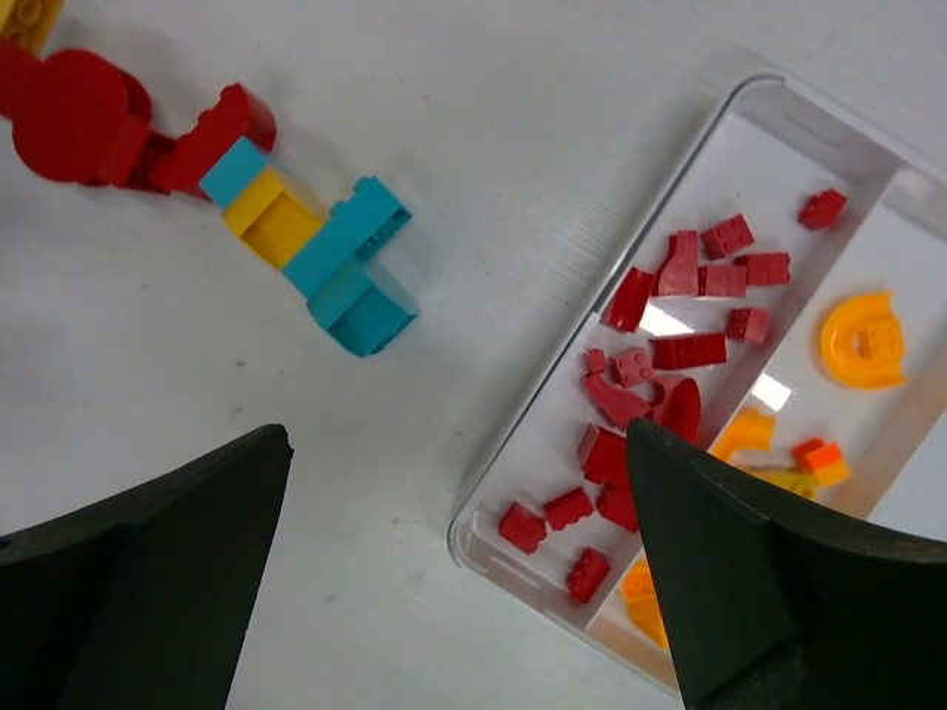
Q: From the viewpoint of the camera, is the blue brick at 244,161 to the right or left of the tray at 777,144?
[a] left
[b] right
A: a
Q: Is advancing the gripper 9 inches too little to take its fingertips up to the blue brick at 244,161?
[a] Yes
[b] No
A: b
